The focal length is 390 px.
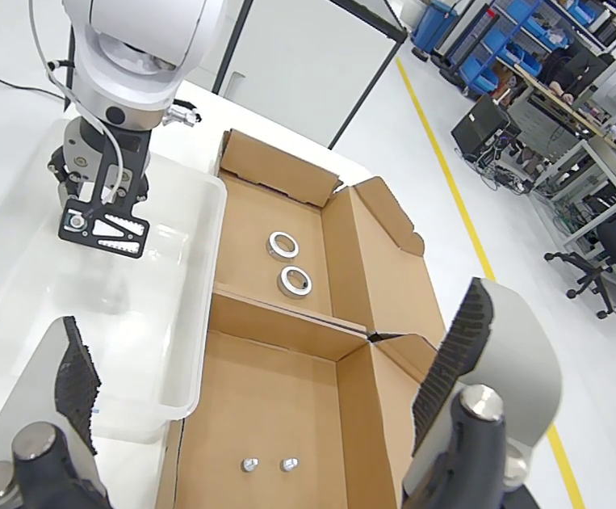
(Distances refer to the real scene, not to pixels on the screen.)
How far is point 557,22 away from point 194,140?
20.502ft

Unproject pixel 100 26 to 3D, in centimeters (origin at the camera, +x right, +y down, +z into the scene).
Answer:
(-14.5, -15.8, 27.1)

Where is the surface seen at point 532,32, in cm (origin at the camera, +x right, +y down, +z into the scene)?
(282.3, -280.3, 518.8)

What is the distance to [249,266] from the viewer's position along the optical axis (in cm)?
54.7

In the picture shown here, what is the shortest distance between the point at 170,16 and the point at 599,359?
127.95 inches

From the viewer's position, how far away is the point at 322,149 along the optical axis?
0.896 meters

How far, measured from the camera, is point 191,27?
0.921 feet

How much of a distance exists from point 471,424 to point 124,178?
1.092ft

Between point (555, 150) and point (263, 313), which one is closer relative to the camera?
point (263, 313)

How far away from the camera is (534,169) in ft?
14.482

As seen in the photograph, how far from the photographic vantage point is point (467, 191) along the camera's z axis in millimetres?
3354

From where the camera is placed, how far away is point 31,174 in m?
0.378

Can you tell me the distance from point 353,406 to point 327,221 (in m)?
0.344

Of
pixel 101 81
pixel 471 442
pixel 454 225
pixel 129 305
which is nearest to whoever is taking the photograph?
pixel 471 442

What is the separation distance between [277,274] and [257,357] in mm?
143

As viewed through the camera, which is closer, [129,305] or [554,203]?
[129,305]

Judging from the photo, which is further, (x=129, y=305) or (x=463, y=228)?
(x=463, y=228)

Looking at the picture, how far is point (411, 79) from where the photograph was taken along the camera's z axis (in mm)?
4713

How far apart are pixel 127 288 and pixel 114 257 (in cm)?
4.5

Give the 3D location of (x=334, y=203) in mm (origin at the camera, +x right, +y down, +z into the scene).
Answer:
(41, -90, 713)

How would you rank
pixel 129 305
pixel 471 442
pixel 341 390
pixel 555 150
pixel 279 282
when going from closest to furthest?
pixel 471 442
pixel 129 305
pixel 341 390
pixel 279 282
pixel 555 150

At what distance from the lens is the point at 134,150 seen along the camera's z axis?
1.088ft

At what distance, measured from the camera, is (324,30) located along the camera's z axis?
98.8 cm
